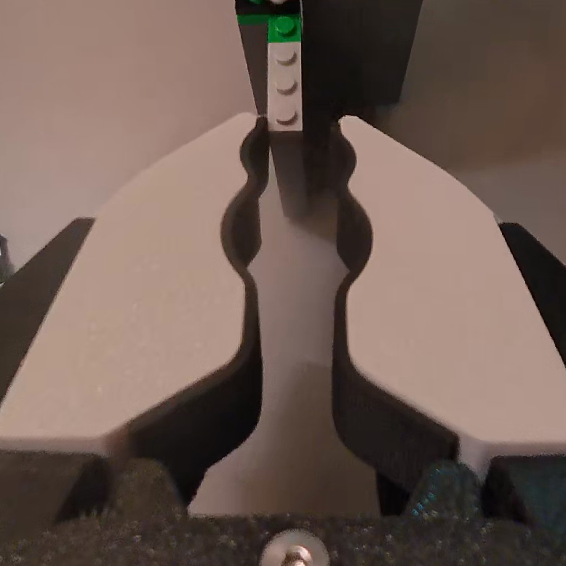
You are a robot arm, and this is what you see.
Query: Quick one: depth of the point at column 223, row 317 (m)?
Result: 0.080 meters
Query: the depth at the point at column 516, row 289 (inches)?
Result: 3.3 inches
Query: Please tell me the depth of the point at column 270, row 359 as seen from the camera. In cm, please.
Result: 18.4 centimeters
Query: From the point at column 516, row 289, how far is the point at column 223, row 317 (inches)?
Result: 1.6 inches
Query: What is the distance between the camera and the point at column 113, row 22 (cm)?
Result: 21.2 centimeters
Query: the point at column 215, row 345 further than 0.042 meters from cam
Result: yep
